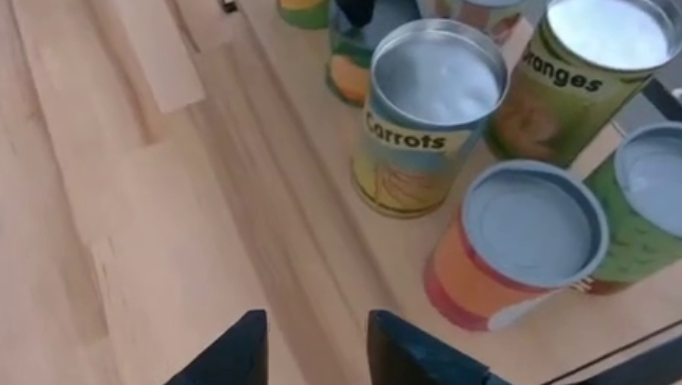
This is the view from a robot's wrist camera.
Q1. Moving a pointer leftward across the image, is the green-labelled can at (678,186) reached after the grey-lidded can at (438,75)?
A1. no

Q2. From the camera's view, which of the two is not the rightmost: the green-labelled can at (678,186) or the grey-lidded can at (438,75)?
A2. the grey-lidded can

